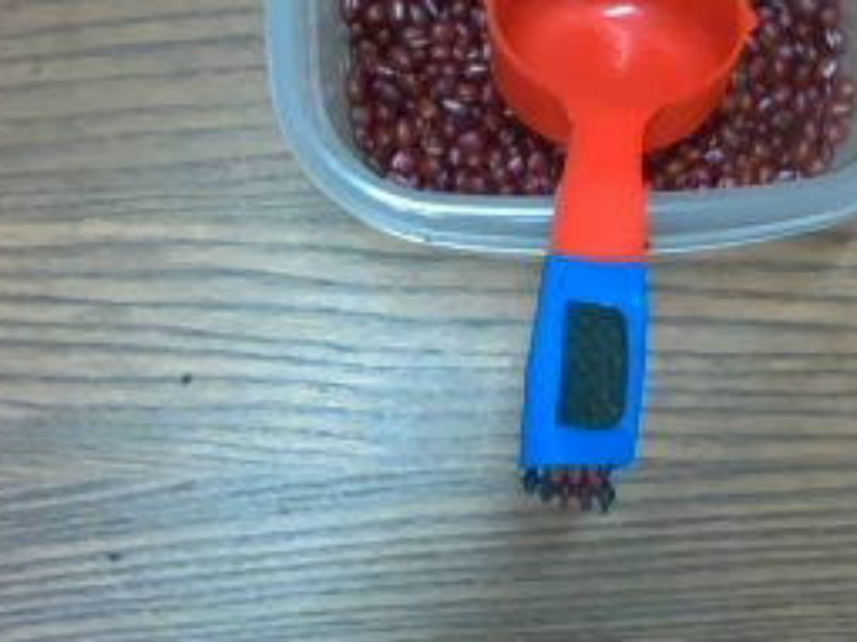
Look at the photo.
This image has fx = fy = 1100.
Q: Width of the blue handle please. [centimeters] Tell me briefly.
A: Around 2.3 centimetres across.
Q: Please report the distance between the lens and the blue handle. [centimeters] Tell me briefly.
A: About 21.6 centimetres.
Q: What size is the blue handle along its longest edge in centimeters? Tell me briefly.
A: Approximately 4.3 centimetres.
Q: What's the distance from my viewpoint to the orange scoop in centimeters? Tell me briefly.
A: Somewhere near 29.5 centimetres.
